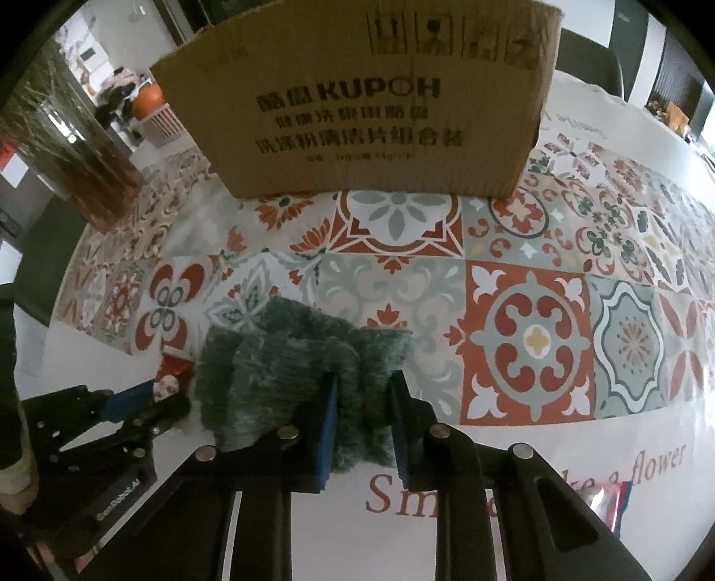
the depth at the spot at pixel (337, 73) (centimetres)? 10.3cm
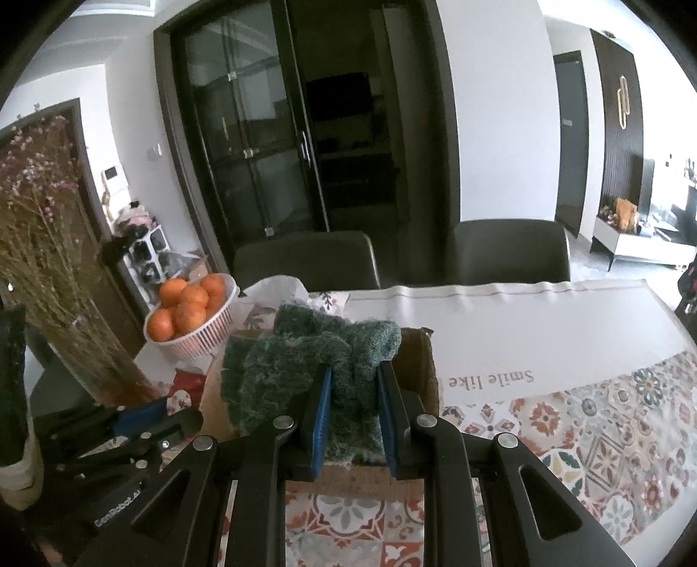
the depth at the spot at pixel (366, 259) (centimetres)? 59.7cm
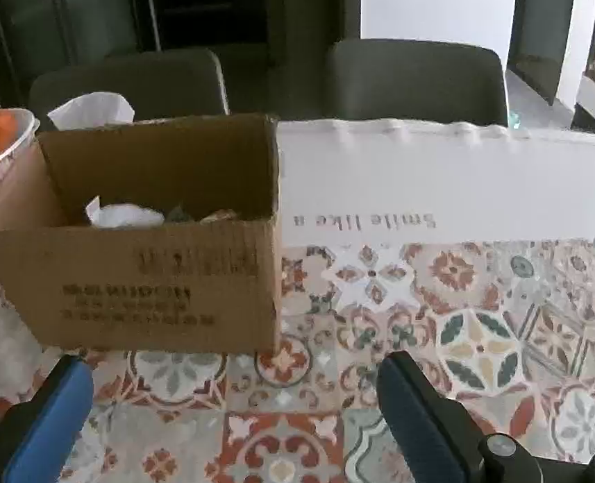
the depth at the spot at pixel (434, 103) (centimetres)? 72.8cm
